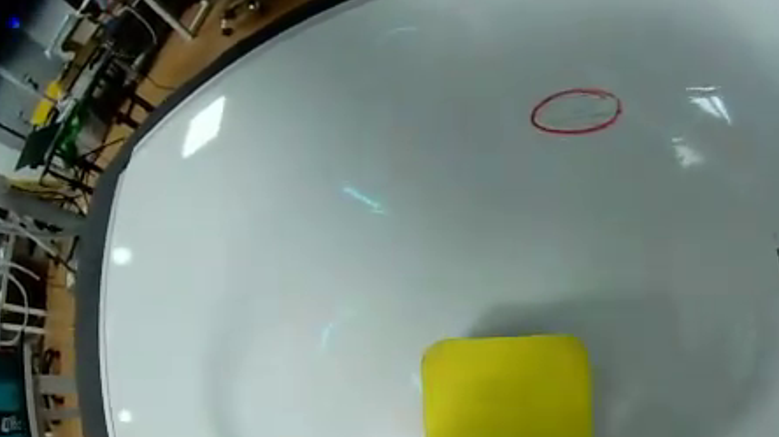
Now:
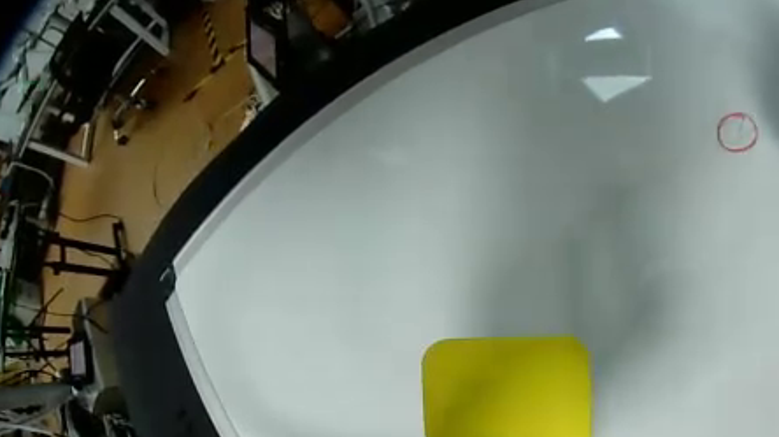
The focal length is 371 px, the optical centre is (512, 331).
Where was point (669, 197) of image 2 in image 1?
[406, 171]
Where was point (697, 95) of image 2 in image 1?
[541, 64]
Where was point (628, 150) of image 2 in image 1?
[397, 115]
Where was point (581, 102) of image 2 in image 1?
[388, 66]
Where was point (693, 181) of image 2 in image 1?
[453, 158]
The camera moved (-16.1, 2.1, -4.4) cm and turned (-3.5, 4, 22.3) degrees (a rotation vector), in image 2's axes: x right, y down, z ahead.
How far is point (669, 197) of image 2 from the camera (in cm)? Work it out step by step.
In image 1: (406, 171)
Lens distortion: too large to triangulate
Depth ≈ 17.7 cm
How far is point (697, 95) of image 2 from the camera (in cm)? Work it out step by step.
In image 1: (541, 64)
Lens distortion: too large to triangulate
Depth ≈ 17.6 cm
